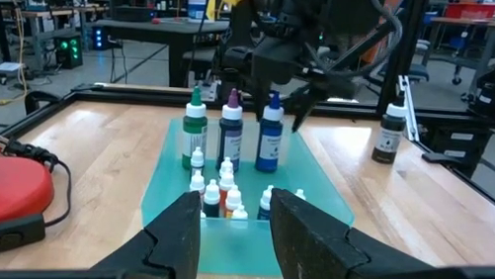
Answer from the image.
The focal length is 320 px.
Q: Quick sanity check: is the purple cap seen at column 232, row 100 closer than 70 centimeters to the end effector tips? Write 1 for yes and 0 for no.
A: 1
Q: What lateral offset do the fingertips have to make up to be aligned with the green cap seen at column 197, row 97, in centimeters? Roughly is fine.
A: left by 2
Q: how far do the fingers have to go forward to get to the green cap seen at column 197, row 97
(Unit: centimeters) Roughly is fine. Number only.
A: 34
